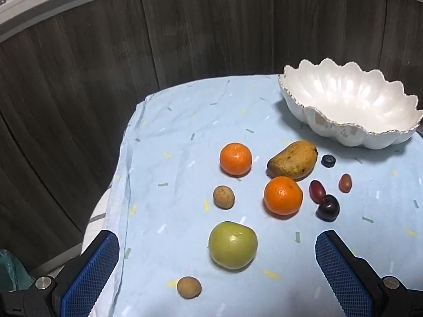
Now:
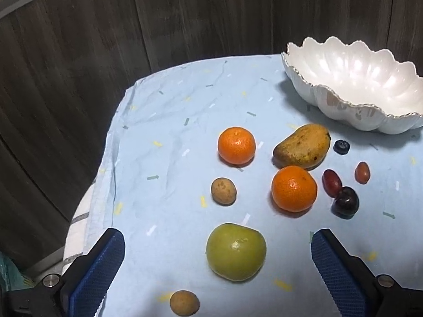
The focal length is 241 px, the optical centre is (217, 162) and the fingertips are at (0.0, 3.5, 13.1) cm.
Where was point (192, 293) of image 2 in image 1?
[196, 279]
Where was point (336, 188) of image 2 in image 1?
[320, 196]
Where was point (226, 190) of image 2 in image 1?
[226, 195]
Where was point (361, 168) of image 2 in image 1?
[344, 179]
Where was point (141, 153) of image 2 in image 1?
[152, 163]
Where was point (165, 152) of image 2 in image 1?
[174, 163]
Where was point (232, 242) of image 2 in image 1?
[230, 235]
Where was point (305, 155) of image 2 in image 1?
[294, 168]
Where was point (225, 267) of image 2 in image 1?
[224, 256]
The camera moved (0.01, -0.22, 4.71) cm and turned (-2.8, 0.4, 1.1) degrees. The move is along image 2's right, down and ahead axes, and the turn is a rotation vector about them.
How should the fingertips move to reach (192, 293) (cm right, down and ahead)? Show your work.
Same point in image 1: (196, 279)
Lens distortion: too large to triangulate
Depth by eye: about 17.4 cm
Right of the camera: about -2.0 cm
Down from the camera: about 10.6 cm
Offset = (right, down, depth) - fingertips = (-2.0, 10.6, 17.4) - (0.0, 3.5, 13.1) = (-2.0, 7.1, 4.3) cm
Would the fingertips close on that exact spot? no
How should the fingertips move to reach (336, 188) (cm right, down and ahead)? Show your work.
Same point in image 1: (320, 196)
Lens distortion: too large to triangulate
Depth by eye: about 23.1 cm
Right of the camera: about 12.6 cm
Down from the camera: about 2.7 cm
Offset = (right, down, depth) - fingertips = (12.6, 2.7, 23.1) - (0.0, 3.5, 13.1) = (12.6, -0.8, 10.0) cm
Would the fingertips close on that exact spot? no
